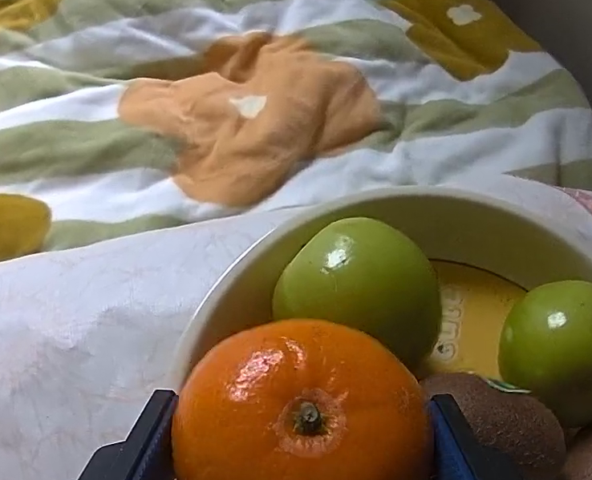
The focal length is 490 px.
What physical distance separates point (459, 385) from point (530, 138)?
0.445 meters

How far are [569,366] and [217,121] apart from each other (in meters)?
0.434

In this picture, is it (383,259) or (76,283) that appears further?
(76,283)

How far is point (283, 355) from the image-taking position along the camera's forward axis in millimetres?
90

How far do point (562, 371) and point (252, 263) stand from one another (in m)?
0.110

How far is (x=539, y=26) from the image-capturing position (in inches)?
33.59

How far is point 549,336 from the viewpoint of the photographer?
143 mm

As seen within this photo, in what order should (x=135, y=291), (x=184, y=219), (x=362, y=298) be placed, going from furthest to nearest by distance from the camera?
(x=184, y=219)
(x=135, y=291)
(x=362, y=298)

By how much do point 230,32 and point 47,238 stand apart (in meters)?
0.341

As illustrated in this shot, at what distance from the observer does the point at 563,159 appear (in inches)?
18.79

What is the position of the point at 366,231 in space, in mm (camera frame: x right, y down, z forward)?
(22, -3, 155)

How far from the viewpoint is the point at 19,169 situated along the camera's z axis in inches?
17.59

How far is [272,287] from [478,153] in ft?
1.311

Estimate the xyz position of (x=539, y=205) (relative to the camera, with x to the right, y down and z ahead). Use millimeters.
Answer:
(132, -21, 246)

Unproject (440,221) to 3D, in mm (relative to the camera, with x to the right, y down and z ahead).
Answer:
(59, -8, 196)

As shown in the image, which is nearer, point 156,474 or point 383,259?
point 156,474

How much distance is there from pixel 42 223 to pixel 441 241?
14.08 inches

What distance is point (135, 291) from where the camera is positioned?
0.196m

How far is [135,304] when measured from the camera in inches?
7.52

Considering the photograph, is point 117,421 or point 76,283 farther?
point 76,283

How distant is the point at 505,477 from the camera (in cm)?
7.6

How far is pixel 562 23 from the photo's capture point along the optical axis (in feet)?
2.591

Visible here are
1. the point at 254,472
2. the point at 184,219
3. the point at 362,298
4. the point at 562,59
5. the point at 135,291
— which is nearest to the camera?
the point at 254,472
